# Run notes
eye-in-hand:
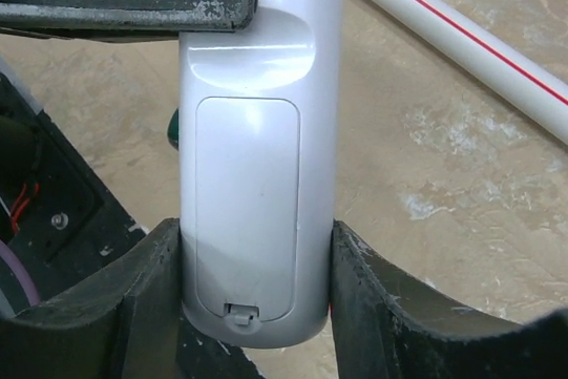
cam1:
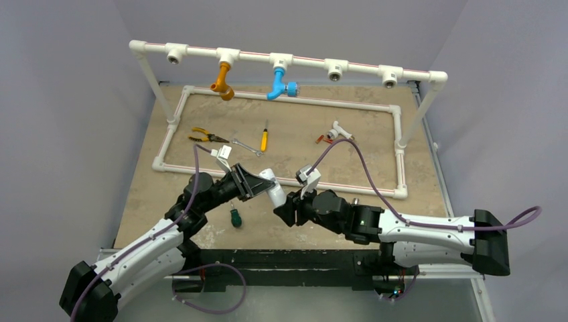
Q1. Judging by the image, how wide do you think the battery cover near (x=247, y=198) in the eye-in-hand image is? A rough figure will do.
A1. 3cm

